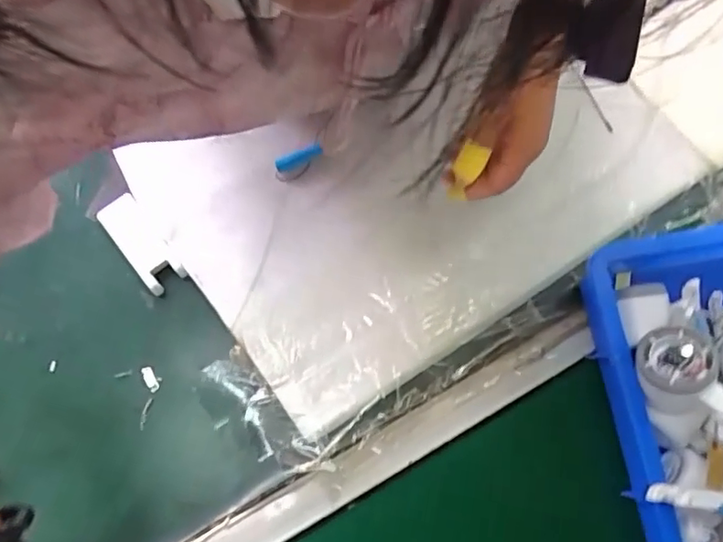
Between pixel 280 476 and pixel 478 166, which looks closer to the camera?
pixel 478 166

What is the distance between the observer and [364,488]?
52.6cm

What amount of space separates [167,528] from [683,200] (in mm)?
585

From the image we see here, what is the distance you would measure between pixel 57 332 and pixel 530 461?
49.0 cm

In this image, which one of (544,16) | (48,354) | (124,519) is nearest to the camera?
(544,16)

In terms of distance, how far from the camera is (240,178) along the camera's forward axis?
569 mm

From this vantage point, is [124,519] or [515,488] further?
[515,488]

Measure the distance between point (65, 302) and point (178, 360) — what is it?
0.419 ft

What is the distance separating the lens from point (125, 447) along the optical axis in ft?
1.712

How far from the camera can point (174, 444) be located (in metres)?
0.527

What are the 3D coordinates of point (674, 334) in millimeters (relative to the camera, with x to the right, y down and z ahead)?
(256, 52, 467)

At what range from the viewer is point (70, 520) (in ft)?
1.587

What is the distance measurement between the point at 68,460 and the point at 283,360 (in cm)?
20.7

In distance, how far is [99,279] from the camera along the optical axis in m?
0.566

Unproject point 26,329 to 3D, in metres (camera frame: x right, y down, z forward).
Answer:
(-0.323, 0.056, 0.553)

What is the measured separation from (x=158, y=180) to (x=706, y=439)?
56.0cm

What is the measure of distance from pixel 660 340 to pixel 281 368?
0.329 meters

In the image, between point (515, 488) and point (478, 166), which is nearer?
point (478, 166)

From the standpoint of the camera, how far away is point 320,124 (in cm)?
58.7

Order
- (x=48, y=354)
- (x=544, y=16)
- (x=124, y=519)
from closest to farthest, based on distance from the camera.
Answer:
1. (x=544, y=16)
2. (x=124, y=519)
3. (x=48, y=354)

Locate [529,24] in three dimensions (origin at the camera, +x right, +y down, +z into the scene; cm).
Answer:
(12.5, -18.3, 42.4)

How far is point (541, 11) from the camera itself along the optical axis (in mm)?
421

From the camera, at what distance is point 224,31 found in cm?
28.1
